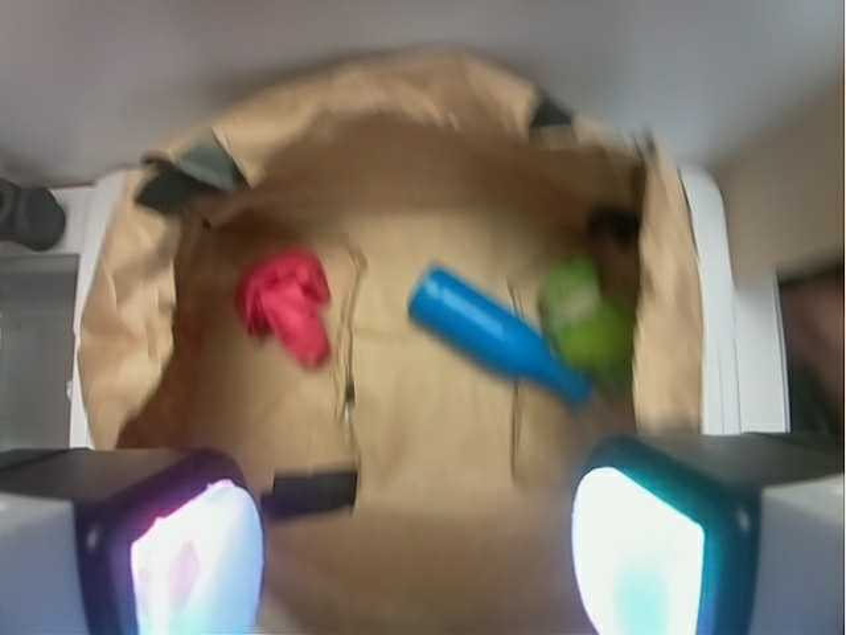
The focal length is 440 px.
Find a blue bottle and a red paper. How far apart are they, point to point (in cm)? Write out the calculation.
Blue bottle: pixel (444, 304), depth ~ 25.5 cm
Red paper: pixel (283, 291), depth ~ 23.5 cm
Gap across the image ~ 8.9 cm
Depth gap = 25.5 - 23.5 = 2.0 cm
Distance = sqrt(gap across the image**2 + depth gap**2) = sqrt(8.9**2 + 2.0**2) = 9.1 cm
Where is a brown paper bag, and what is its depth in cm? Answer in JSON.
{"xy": [444, 479], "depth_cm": 25.8}
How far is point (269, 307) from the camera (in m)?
0.234
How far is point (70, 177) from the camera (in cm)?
29.5
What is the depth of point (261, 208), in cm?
27.6
